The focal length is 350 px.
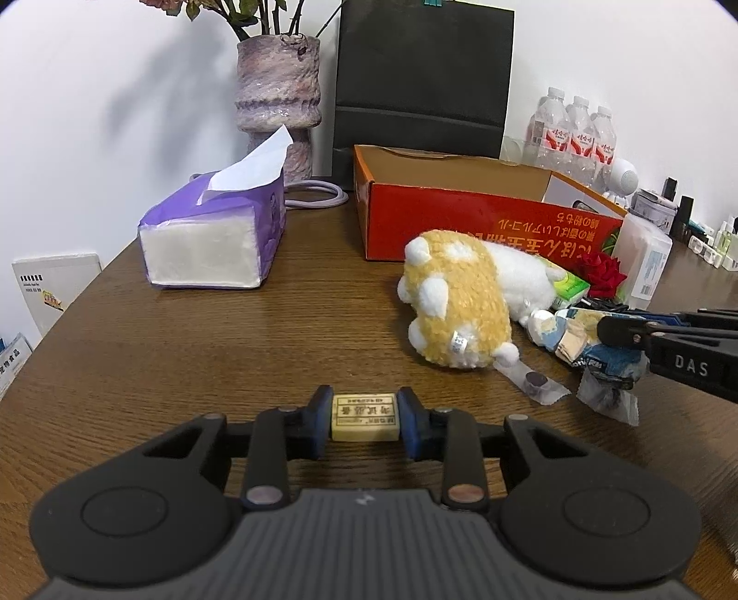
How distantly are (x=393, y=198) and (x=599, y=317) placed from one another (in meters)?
0.180

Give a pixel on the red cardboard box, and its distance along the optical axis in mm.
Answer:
[461, 222], 283 mm

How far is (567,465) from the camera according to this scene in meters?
0.062

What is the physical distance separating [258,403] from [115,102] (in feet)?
2.292

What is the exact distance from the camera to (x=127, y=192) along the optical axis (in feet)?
1.854

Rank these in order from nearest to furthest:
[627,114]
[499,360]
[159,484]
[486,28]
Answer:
[159,484] → [499,360] → [486,28] → [627,114]

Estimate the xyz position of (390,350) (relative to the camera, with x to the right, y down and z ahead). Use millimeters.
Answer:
(15, 25, 211)

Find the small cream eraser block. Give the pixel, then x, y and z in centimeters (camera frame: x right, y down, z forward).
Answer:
(366, 417), at (0.0, 4.4, 13.6)

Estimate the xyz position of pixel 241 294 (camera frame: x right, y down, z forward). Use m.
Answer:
(-0.096, -0.012, 0.252)

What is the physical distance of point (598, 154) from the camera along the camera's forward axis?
1.676 feet

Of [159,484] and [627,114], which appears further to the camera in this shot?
[627,114]

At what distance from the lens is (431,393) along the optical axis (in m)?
0.183

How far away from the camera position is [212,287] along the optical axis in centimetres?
25.2

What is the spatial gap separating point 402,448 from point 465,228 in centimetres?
20.4

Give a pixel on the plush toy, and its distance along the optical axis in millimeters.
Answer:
(457, 305), 168 millimeters

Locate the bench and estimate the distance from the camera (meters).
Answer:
(185,342), 0.203 meters

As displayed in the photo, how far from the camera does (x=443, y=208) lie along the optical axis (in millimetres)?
274

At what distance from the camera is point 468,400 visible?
18.0 cm

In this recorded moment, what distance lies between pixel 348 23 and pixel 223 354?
455 millimetres

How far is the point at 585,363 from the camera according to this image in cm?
18.5

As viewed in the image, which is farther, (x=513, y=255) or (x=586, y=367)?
(x=513, y=255)
